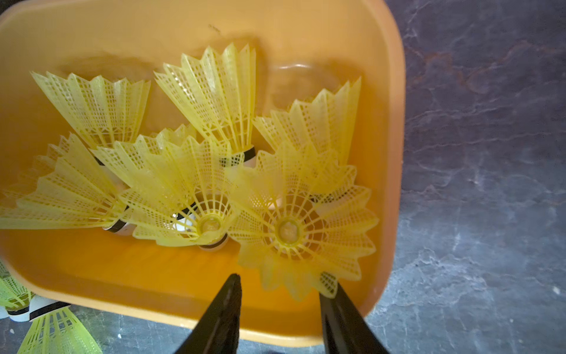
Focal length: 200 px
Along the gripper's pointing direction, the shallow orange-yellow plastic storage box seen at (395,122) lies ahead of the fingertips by 1.8 cm.
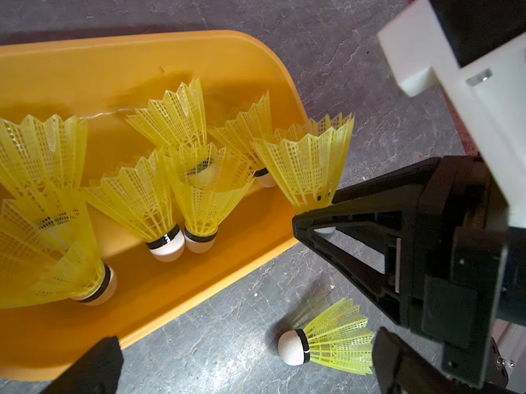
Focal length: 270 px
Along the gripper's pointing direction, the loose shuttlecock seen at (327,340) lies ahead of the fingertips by 9.6 cm.
